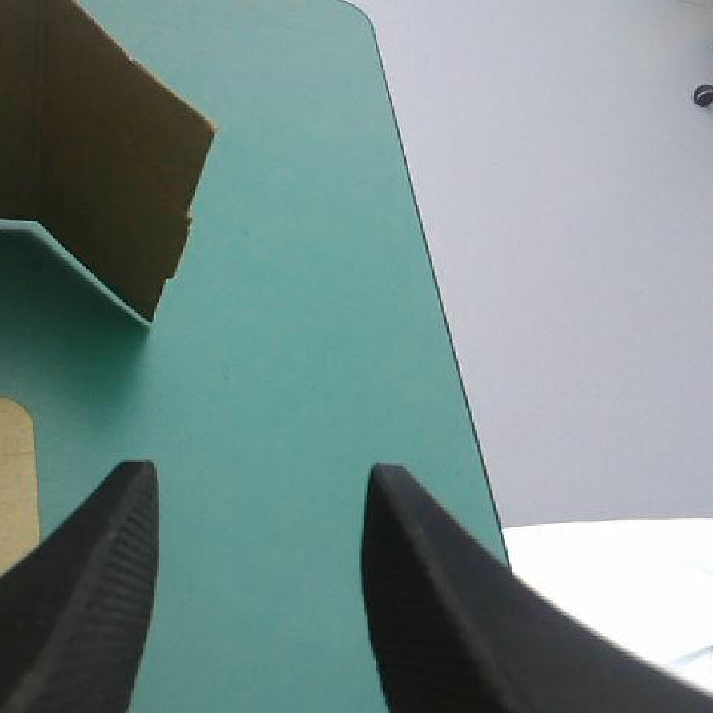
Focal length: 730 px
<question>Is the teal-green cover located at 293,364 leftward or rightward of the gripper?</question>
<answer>Right.</answer>
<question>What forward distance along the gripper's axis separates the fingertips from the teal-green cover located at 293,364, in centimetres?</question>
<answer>28.9 centimetres.</answer>
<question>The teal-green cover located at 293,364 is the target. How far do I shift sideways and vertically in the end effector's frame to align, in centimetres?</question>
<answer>2.1 centimetres right / 10.2 centimetres down.</answer>
